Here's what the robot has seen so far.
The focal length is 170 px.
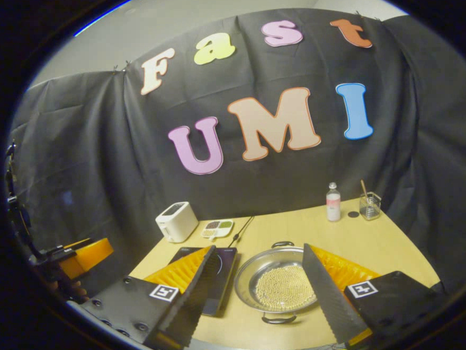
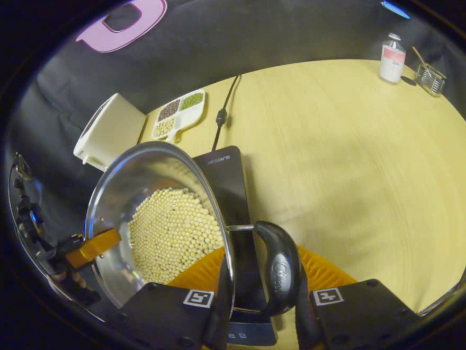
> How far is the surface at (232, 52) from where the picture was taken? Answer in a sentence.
The depth is 0.346 m.
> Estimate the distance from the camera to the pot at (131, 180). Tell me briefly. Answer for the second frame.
Approximately 0.233 m.
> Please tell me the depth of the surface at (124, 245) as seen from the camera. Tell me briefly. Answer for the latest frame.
Roughly 0.239 m from the viewpoint.
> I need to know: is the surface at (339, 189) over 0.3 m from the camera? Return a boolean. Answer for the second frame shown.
false
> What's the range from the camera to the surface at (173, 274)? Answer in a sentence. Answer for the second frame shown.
It's roughly 0.194 m from the lens.
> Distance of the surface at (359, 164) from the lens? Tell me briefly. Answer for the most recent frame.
Approximately 0.179 m.
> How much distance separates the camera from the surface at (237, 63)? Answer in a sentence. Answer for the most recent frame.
The camera is 0.384 m from the surface at (237, 63).
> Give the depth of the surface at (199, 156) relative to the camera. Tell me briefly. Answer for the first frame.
About 0.835 m.
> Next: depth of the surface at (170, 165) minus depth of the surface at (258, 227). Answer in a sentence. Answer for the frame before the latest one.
Depth difference is 0.131 m.
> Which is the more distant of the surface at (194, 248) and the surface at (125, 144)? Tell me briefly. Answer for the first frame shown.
Farther: the surface at (125, 144)
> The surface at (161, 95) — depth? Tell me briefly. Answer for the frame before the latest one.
Depth: 0.785 m.
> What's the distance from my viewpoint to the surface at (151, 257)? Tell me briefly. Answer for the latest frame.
0.221 m or so.
